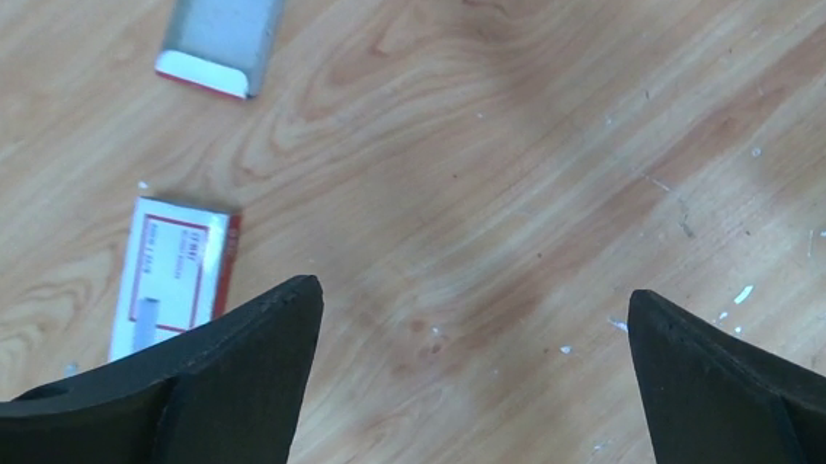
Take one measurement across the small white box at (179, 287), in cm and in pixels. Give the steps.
Physical size ≈ 4.0 cm
Opposite edges: (123, 277), (226, 296)
Apparent size = √((226 − 123)² + (296 − 277)²) = 105 px
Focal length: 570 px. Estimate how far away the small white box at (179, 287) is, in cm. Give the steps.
Depth = focal length × physical size / apparent size = 570 × 4.0 / 105 = 21.7 cm
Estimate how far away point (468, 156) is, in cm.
22.3
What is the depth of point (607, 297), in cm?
21.9
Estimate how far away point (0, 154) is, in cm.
23.7
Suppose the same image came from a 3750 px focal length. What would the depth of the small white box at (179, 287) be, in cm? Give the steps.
Depth = focal length × physical size / apparent size = 3750 × 4.0 / 105 = 142.9 cm
